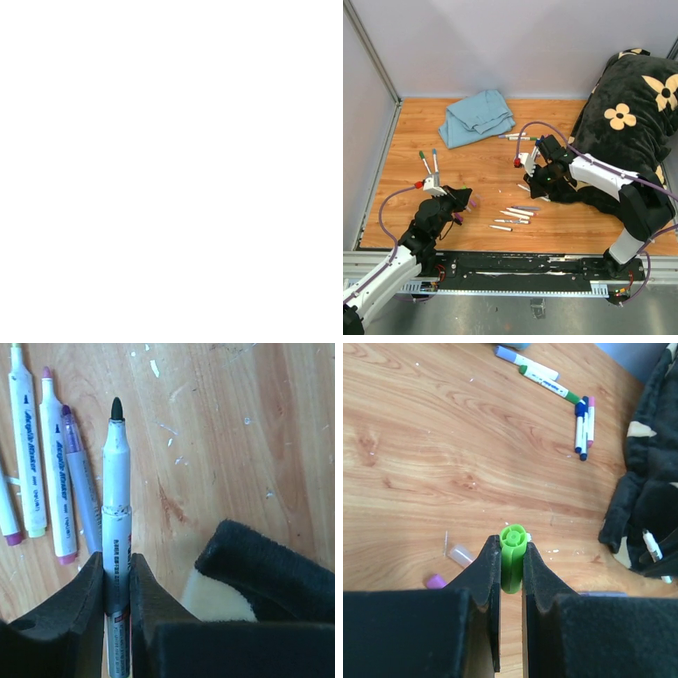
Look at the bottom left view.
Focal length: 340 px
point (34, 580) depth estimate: 0.215 m
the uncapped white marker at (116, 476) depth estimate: 0.100 m
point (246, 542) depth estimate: 0.176 m
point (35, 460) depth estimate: 0.189 m
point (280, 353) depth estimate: 0.168 m
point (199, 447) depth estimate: 0.183 m
